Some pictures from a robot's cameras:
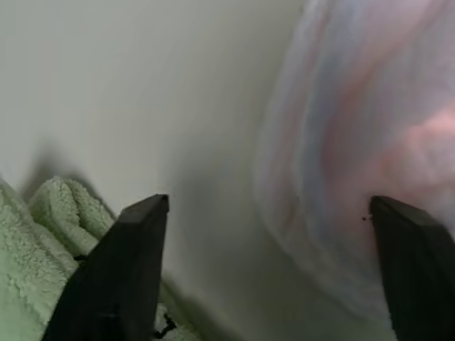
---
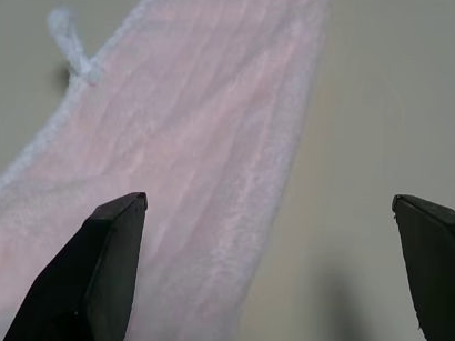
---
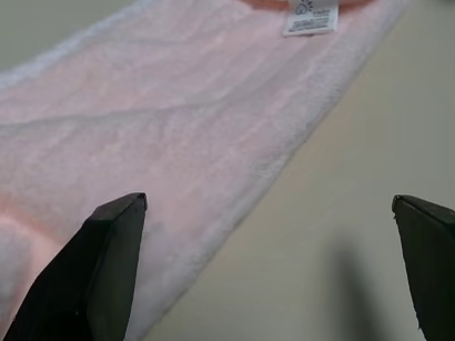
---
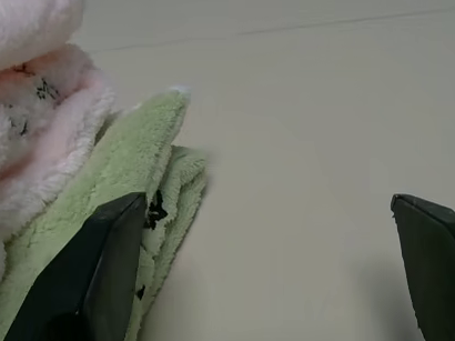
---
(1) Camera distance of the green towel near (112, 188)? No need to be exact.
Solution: About 14 centimetres from the camera.
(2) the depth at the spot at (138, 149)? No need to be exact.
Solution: Looks like 15 centimetres.
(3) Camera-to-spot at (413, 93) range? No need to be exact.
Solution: It's about 25 centimetres away.
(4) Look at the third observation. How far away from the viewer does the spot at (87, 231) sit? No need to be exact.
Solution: It's 9 centimetres away.
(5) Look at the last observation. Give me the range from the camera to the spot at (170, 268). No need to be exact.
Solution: About 17 centimetres.
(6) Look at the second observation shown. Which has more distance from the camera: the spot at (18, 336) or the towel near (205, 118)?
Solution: The towel near (205, 118) is further away.
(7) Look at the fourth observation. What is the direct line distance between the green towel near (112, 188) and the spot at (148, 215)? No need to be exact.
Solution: Best guess: 2 centimetres.
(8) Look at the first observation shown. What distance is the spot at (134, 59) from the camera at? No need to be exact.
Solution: Around 19 centimetres.
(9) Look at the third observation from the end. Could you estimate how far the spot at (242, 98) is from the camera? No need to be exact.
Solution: 22 centimetres from the camera.
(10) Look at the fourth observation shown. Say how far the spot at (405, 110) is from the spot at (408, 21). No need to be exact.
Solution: Best guess: 14 centimetres.
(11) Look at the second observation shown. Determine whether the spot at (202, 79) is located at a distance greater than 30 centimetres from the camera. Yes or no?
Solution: no
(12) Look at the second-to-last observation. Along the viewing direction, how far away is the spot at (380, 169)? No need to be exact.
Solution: About 18 centimetres from the camera.
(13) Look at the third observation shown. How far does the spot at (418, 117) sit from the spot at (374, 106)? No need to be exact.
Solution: It comes to 2 centimetres.
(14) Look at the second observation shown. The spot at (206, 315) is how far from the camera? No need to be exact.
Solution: It's about 16 centimetres away.
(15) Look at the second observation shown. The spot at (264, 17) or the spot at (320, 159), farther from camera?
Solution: That would be the spot at (264, 17).
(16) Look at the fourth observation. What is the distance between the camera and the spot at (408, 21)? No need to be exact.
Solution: Around 34 centimetres.
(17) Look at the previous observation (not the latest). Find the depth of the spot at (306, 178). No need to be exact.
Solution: I'd say 18 centimetres.
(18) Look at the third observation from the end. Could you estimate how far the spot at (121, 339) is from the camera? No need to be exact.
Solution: About 9 centimetres.
